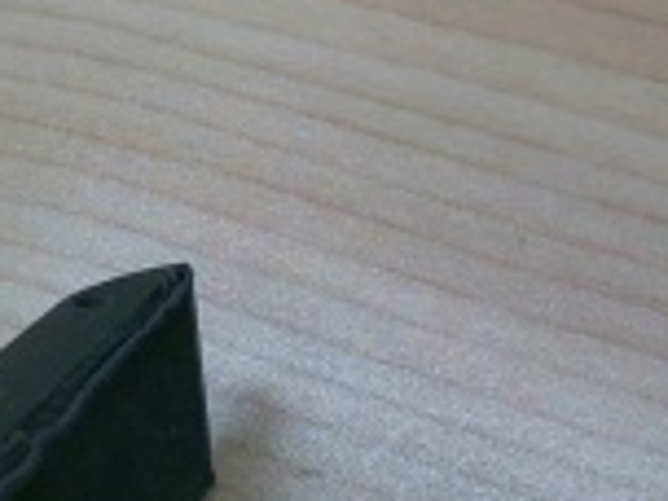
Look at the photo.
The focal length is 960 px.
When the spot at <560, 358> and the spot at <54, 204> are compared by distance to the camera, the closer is the spot at <560, 358>.
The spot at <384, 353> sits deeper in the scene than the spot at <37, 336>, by 3cm.
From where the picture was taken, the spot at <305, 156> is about 12cm away.
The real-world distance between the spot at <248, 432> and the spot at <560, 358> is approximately 3cm.
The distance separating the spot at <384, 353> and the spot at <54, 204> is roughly 5cm.
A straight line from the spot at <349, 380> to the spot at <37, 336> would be 4cm long.
